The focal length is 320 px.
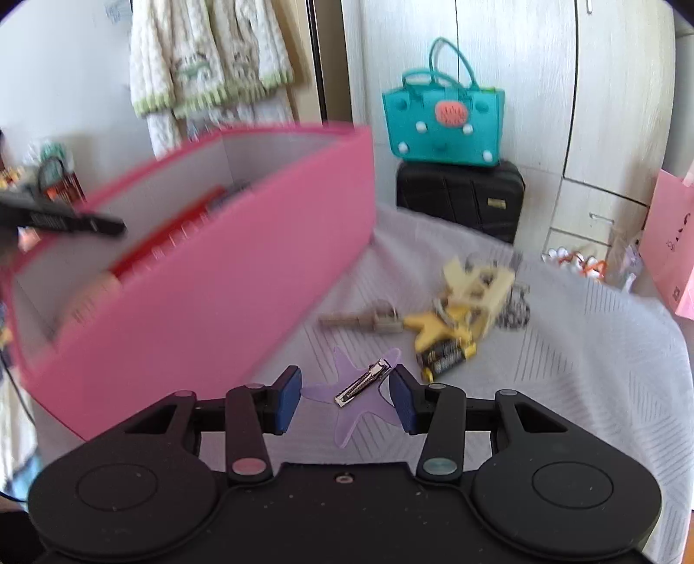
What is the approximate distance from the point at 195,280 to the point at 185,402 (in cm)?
8.0

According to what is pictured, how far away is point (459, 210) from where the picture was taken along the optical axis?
2.626 ft

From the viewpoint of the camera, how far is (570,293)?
9.37 inches

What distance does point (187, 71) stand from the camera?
70.5 centimetres

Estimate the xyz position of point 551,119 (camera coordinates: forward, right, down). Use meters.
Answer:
(0.675, 0.604, -0.532)

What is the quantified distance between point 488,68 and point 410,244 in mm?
790

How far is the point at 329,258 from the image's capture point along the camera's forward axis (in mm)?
252

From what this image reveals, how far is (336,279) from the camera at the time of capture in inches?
10.78

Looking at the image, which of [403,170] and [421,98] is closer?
[421,98]

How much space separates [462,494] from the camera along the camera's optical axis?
4.9 centimetres

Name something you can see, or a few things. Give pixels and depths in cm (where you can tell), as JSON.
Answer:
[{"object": "star-shaped hair clip", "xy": [356, 392]}, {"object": "white bedspread", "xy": [564, 369], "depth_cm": 18.6}]

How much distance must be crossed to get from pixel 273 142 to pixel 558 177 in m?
0.91

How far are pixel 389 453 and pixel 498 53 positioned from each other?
0.99 m

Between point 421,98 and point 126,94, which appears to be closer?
point 421,98

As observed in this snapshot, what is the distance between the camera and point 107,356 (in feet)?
0.37

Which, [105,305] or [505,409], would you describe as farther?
[105,305]

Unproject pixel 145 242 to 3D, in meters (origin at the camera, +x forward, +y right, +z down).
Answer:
(0.293, -0.211, -0.064)

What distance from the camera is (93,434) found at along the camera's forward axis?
11.4 cm
